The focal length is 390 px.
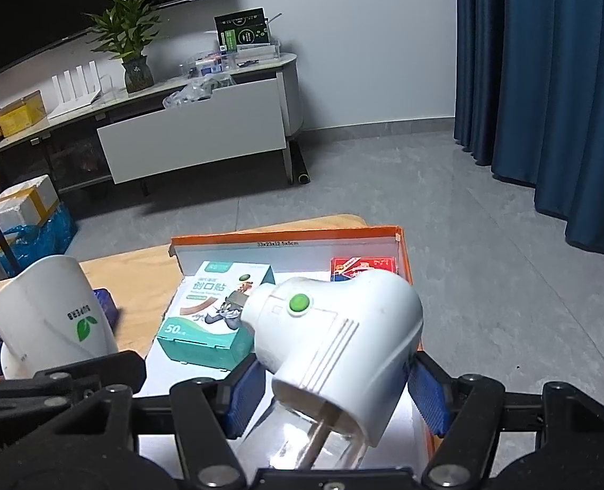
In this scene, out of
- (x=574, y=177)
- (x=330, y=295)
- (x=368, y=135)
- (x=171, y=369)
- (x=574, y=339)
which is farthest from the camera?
(x=368, y=135)

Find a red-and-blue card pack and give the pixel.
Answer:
(363, 266)

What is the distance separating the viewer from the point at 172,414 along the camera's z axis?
81mm

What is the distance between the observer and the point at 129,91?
4.219 feet

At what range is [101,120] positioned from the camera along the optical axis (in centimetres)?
122.8

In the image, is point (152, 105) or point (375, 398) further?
point (152, 105)

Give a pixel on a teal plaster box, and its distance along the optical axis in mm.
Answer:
[210,318], 309 mm

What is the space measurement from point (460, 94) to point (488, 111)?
21.7 centimetres

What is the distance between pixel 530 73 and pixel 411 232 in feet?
2.218

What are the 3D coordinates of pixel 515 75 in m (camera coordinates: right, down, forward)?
(0.682, -0.568, 1.074)

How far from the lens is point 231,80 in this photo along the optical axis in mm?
1170

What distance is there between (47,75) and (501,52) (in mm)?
1832

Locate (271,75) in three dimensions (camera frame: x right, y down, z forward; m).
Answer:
(-0.109, -0.556, 1.212)

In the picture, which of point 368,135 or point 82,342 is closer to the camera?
point 82,342

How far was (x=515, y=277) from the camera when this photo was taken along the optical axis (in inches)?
35.08

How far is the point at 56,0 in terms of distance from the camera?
1154mm

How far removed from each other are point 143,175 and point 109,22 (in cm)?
59.2

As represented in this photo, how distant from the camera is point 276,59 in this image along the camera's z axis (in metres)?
1.295

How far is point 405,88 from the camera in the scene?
1.601 metres
